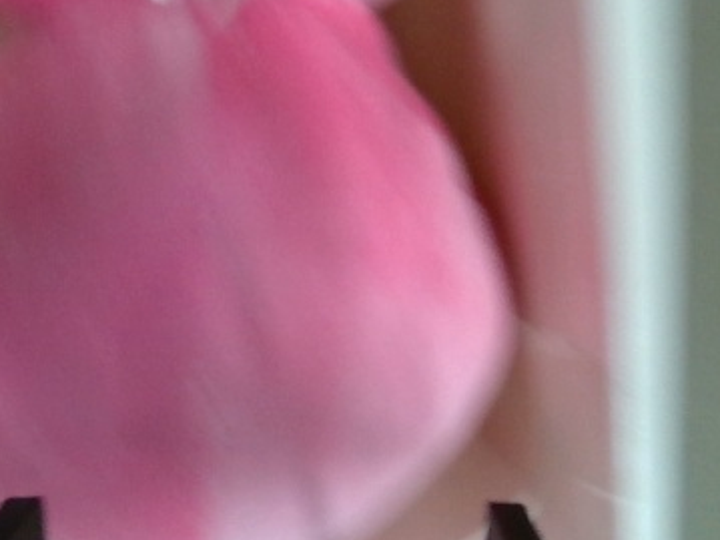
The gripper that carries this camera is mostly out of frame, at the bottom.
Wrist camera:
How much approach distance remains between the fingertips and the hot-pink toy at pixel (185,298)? about 4.1 centimeters
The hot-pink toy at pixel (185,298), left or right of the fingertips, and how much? 2.5 centimeters left
